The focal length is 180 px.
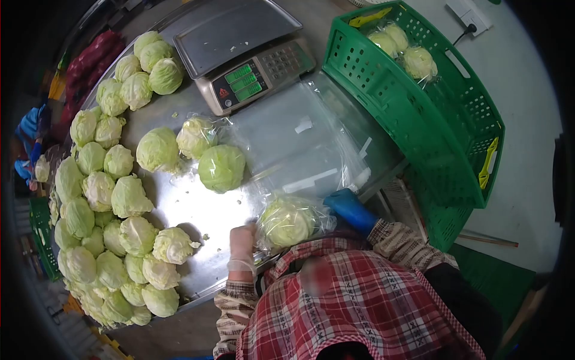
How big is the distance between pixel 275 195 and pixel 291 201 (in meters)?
0.088

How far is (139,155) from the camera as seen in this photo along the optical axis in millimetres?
364

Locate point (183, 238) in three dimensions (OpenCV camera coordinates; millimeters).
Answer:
(-284, 161, 430)

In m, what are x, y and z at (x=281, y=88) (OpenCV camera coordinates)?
(-0.015, -0.261, 0.481)

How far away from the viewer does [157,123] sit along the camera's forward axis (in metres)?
0.487

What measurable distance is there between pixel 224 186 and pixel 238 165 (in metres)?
0.061

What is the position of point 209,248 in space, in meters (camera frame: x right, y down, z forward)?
(-0.235, 0.206, 0.498)

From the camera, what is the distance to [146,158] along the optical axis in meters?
0.363

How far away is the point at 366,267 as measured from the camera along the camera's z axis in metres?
0.213

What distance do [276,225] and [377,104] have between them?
0.411m

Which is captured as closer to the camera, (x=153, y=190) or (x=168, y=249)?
(x=168, y=249)

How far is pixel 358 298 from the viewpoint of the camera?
7.00 inches

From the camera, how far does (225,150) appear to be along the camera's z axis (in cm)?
40.1

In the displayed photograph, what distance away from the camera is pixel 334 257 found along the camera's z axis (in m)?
0.258

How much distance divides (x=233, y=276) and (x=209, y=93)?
0.458 metres

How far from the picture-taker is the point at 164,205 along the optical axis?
0.487 m

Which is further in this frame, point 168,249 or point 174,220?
point 174,220

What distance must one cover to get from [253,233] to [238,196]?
0.125 m

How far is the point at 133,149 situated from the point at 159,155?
233 mm

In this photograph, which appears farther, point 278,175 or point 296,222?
point 278,175

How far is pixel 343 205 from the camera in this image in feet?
1.294
